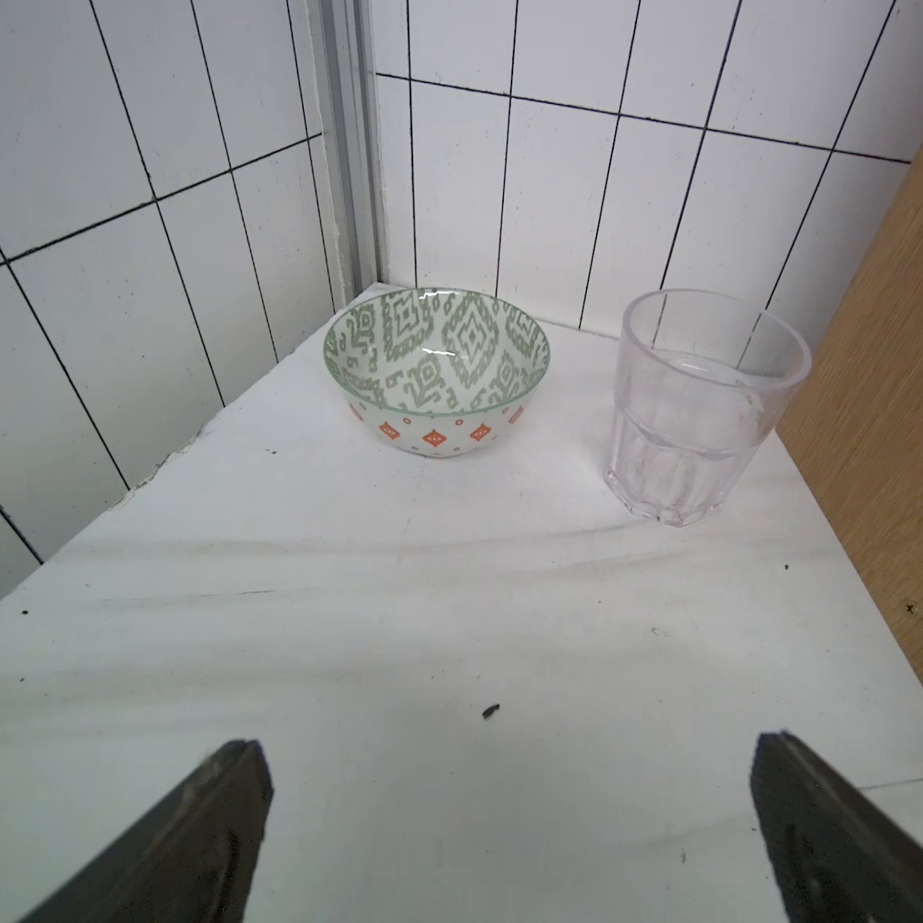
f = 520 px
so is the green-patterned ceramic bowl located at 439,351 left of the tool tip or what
yes
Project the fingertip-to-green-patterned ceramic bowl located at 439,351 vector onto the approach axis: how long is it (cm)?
~25.4 cm
